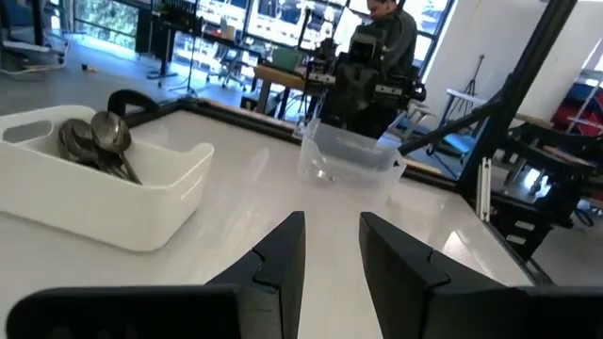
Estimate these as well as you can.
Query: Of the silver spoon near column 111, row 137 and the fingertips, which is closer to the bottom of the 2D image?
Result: The fingertips.
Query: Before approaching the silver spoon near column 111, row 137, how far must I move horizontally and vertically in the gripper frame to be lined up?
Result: 25 cm left, then 3 cm down.
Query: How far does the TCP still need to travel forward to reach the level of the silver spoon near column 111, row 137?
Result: Approx. 28 cm.
